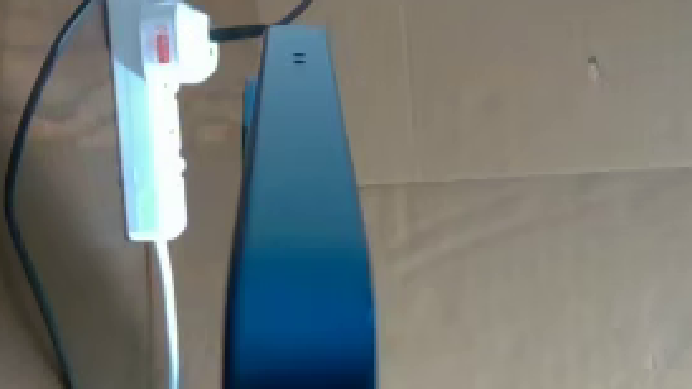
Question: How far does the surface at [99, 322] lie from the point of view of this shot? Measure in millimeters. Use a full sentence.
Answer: From where the picture was taken, the surface at [99, 322] is about 478 mm away.

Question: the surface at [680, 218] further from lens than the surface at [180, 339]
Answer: Yes

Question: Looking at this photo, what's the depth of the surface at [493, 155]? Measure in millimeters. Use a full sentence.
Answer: The depth of the surface at [493, 155] is 914 mm.

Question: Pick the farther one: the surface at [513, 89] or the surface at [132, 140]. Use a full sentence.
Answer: Comparing the surface at [513, 89] with the surface at [132, 140], the object at greater depth is the surface at [513, 89].

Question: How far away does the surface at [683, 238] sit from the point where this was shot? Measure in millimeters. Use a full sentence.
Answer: The surface at [683, 238] is at a depth of 885 mm.

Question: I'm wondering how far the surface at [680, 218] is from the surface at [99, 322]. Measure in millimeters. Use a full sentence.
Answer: From the surface at [99, 322] to the surface at [680, 218] it is 642 mm.

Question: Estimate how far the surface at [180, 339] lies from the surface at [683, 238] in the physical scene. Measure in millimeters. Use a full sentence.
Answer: Between the surface at [683, 238] and the surface at [180, 339], the distance is 551 mm.

